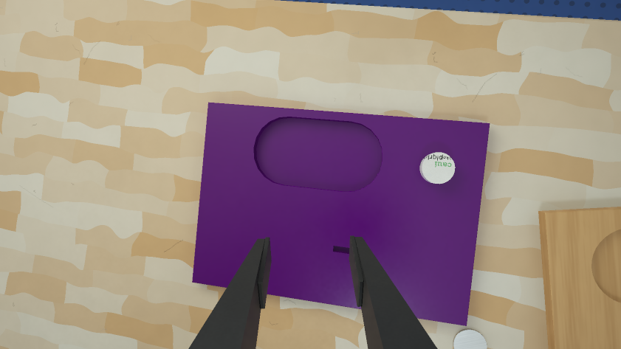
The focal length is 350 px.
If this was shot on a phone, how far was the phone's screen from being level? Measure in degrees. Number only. 9
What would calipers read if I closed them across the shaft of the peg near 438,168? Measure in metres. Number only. 0.022
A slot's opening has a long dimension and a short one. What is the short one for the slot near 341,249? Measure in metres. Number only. 0.005
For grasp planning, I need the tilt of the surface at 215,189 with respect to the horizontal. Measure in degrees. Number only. 0
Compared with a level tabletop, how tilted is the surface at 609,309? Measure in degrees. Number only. 0
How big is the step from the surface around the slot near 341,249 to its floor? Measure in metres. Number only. 0.004
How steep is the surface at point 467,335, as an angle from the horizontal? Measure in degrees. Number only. 0
